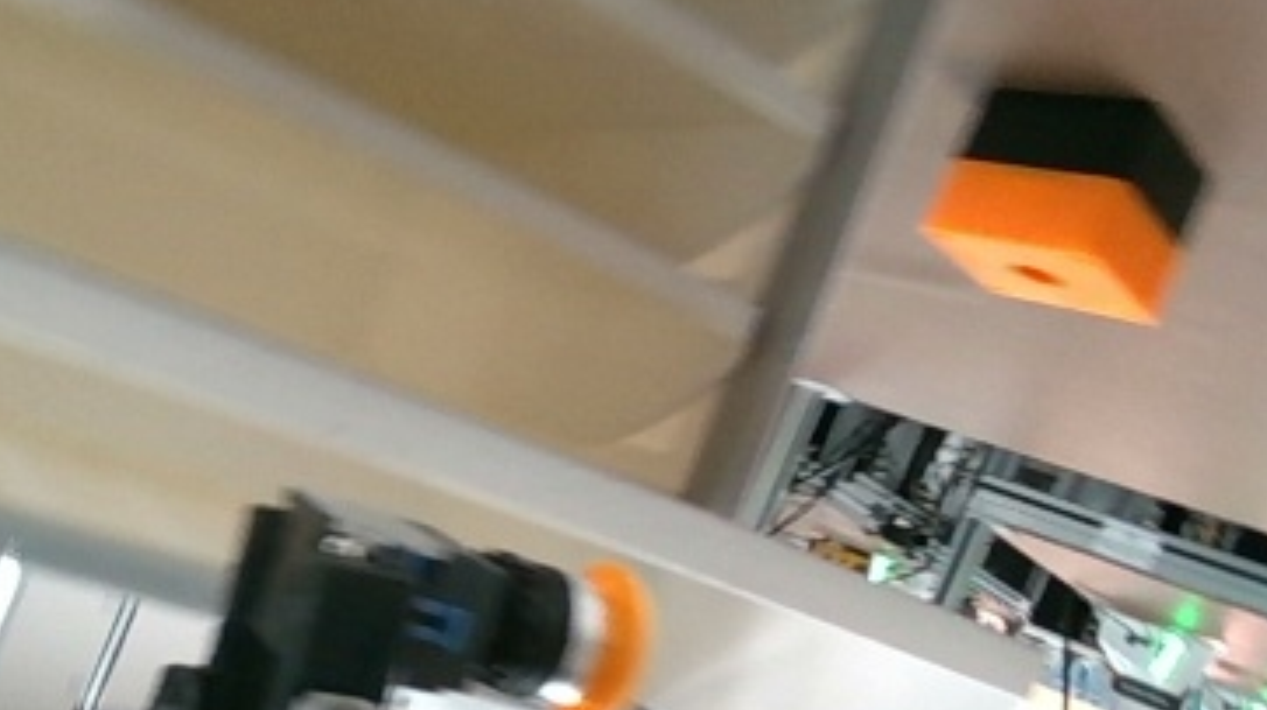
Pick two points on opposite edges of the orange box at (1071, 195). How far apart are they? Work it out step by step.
Physical span: about 9.8 cm
Edge pixels: (958, 154), (1184, 237)
Span in the image = sqrt((1184 - 958)^2 + (237 - 154)^2) = 241 px
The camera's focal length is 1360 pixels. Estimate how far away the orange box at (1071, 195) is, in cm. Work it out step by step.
Depth = focal length * physical span / span in the image = 1360 * 9.8 / 241 = 55.3 cm
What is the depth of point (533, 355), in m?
0.420
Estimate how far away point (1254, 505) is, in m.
1.157
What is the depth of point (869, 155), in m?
0.423
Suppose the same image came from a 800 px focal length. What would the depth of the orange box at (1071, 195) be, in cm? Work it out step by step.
Depth = focal length * physical span / span in the image = 800 * 9.8 / 241 = 32.5 cm
